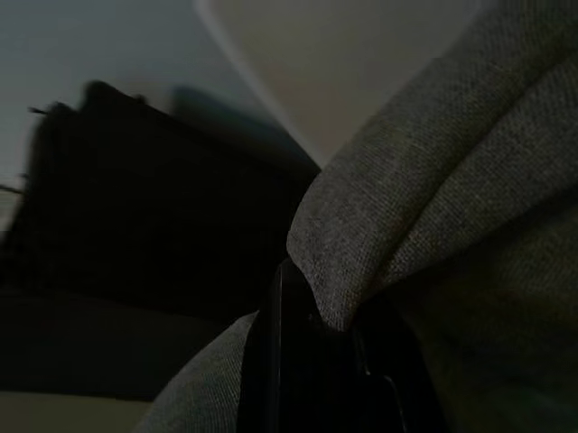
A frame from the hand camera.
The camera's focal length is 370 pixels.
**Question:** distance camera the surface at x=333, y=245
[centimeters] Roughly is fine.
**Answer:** around 7 cm

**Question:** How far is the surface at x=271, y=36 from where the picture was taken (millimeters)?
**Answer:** around 376 mm

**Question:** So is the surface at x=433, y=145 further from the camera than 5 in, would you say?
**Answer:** no

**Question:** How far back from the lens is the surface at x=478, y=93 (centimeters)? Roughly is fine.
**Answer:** around 6 cm

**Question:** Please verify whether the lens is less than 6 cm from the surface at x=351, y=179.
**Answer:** no

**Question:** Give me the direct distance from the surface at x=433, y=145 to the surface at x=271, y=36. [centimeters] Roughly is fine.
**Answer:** around 36 cm

